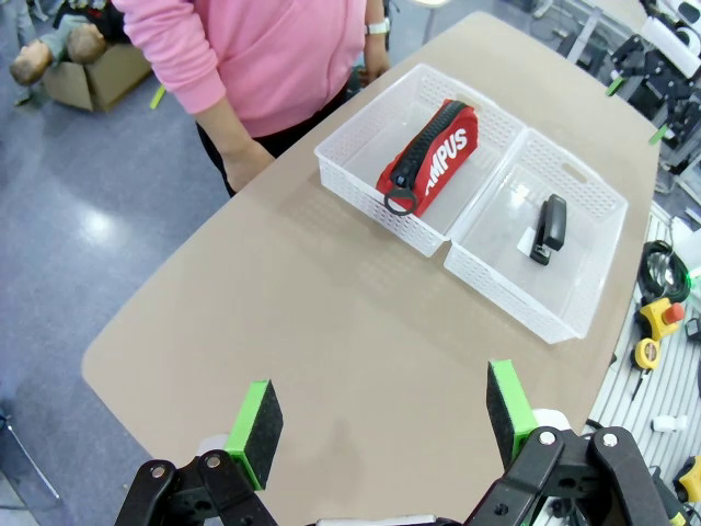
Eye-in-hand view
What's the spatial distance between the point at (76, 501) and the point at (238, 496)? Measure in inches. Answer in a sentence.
As the crow flies, the point at (76, 501) to the point at (238, 496) is 62.2 in.
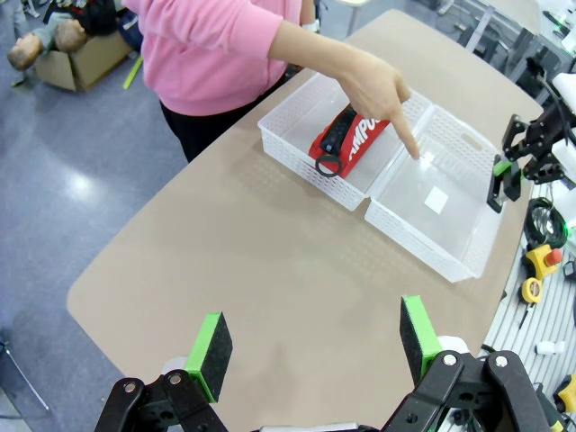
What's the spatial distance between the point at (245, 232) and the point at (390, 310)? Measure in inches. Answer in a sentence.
As the crow flies, the point at (245, 232) to the point at (390, 310) is 10.2 in.
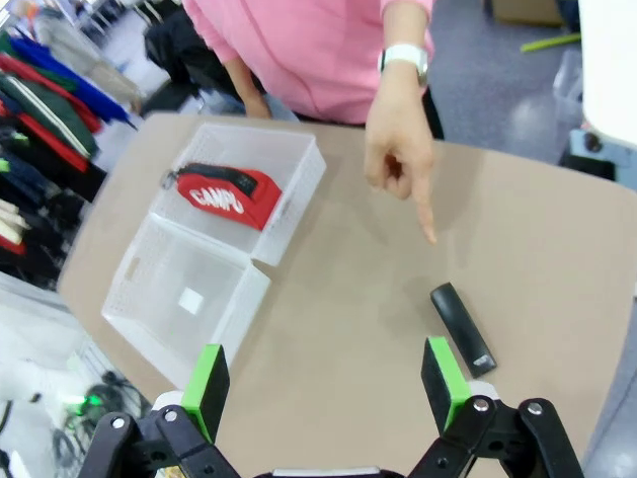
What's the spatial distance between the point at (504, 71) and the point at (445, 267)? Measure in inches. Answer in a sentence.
As the crow flies, the point at (504, 71) to the point at (445, 267) is 64.8 in.
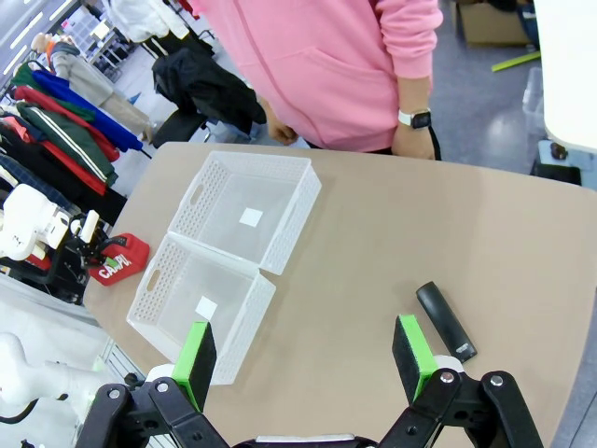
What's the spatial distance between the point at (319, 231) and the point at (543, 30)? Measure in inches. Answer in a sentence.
As the crow flies, the point at (319, 231) to the point at (543, 30) is 28.9 in.
